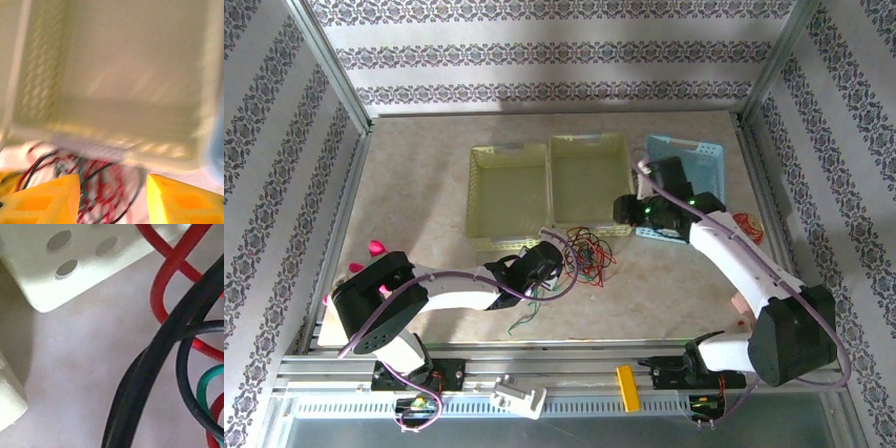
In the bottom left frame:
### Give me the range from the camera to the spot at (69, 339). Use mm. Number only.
153

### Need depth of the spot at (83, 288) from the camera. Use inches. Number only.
6.0

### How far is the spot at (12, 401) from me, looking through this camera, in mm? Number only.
121

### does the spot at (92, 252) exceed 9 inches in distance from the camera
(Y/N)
N.

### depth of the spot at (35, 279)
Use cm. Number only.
13.3

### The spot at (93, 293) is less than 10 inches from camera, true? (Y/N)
Y.

